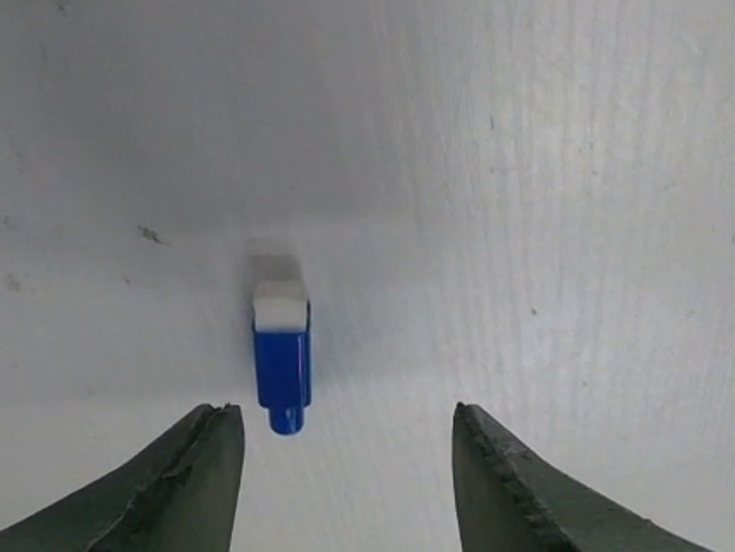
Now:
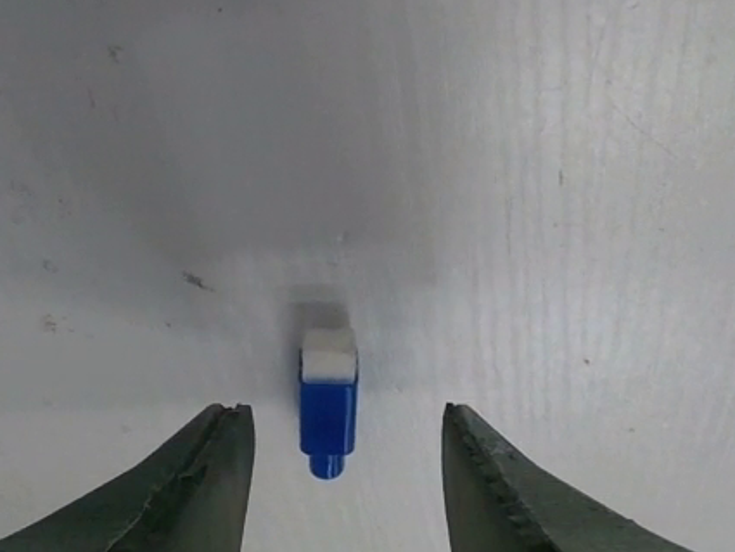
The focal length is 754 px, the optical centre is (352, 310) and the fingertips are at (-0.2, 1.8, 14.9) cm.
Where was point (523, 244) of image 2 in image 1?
[466, 195]
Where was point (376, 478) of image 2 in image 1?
[340, 437]
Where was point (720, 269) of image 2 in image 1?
[653, 212]
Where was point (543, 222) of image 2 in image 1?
[480, 168]
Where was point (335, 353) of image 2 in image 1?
[284, 301]
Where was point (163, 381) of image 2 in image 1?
[123, 341]
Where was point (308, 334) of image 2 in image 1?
[260, 285]
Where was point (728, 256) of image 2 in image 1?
[660, 199]
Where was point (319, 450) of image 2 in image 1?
[277, 404]
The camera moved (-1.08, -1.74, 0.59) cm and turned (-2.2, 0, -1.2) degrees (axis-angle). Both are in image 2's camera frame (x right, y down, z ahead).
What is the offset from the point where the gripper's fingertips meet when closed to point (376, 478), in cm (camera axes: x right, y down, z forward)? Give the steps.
Match in image 1: (340, 437)
Lens distortion: small
With the camera's turn undone = (340, 437) rotated by (2.2, 0, 1.2) degrees = (338, 407)
Parallax in y = 407 - 478 = -71 px
Pixels from centre = 407 - 310 = 97 px
Depth = (focal length · move down - pixels from centre · move ahead) / parallax = (754 · (-1.74) - 97 · 0.59) / (-71) = (-1311.96 - 57.23) / (-71) = -1369.19 / (-71) = 19.3 cm
Right of the camera = (x - centre x) · depth / focal length = (376 - 352) · 19.3 / 754 = 0.6 cm
Down from the camera = (y - centre y) · depth / focal length = (478 - 310) · 19.3 / 754 = 4.3 cm
From the fingertips = (right, down, depth) - fingertips = (0.6, 4.3, 19.3) - (-0.2, 1.8, 14.9) = (0.8, 2.5, 4.4) cm
Between the fingers? no
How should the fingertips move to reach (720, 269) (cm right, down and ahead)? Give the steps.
Match in image 1: (653, 212)
Lens distortion: small
With the camera's turn undone = (653, 212) rotated by (2.2, 0, 1.2) degrees = (657, 189)
Parallax in y = 189 - 269 = -80 px
Pixels from centre = 189 - 310 = -121 px
Depth = (focal length · move down - pixels from centre · move ahead) / parallax = (754 · (-1.74) - (-121) · 0.59) / (-80) = (-1311.96 - (-71.39)) / (-80) = -1240.57 / (-80) = 15.5 cm
Right of the camera = (x - centre x) · depth / focal length = (720 - 352) · 15.5 / 754 = 7.6 cm
Down from the camera = (y - centre y) · depth / focal length = (269 - 310) · 15.5 / 754 = -0.8 cm
From the fingertips = (right, down, depth) - fingertips = (7.6, -0.8, 15.5) - (-0.2, 1.8, 14.9) = (7.8, -2.6, 0.6) cm
Between the fingers? no
